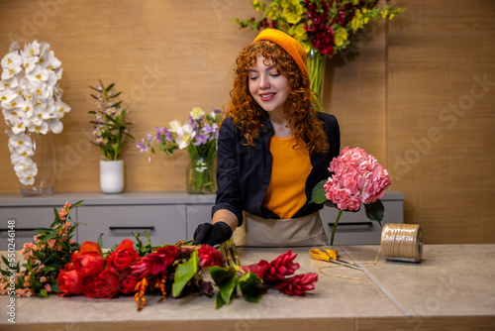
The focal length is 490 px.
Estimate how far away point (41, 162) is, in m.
2.932
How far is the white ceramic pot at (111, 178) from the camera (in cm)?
296.3
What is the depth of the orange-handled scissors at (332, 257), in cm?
148.4
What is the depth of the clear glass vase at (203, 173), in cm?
290.8
